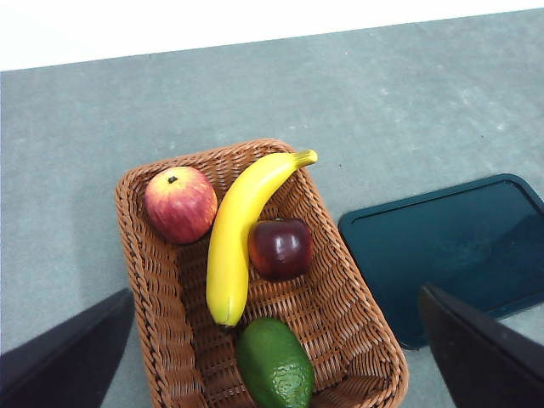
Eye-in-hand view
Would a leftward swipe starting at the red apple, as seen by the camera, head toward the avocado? no
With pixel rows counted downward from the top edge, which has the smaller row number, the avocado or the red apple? the red apple
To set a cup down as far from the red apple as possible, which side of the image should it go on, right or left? right
